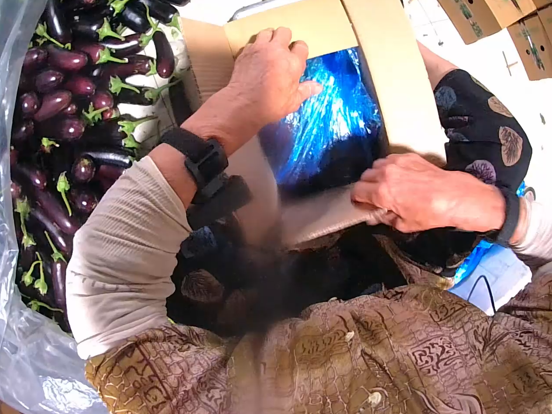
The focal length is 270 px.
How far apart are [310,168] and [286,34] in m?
0.21

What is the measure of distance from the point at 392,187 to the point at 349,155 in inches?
6.55

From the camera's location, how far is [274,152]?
1.277ft

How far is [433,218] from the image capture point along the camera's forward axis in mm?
236

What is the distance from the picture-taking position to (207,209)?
0.25 metres

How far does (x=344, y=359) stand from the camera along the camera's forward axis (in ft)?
0.74

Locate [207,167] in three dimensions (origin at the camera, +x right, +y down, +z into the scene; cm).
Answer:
(-5.7, -3.3, 21.9)

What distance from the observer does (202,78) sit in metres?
0.28

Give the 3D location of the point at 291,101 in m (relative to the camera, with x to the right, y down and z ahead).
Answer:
(0.017, -0.112, 0.269)

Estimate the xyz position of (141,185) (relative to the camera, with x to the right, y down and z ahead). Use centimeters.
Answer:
(-10.6, -1.5, 19.2)

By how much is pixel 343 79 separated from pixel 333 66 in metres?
0.02

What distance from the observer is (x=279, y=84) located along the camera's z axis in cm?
24.7

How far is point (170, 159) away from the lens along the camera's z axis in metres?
0.20

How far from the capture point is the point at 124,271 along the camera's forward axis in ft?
0.58

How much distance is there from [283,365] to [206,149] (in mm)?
232

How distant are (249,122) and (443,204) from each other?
0.671ft

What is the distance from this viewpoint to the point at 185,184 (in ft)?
0.69
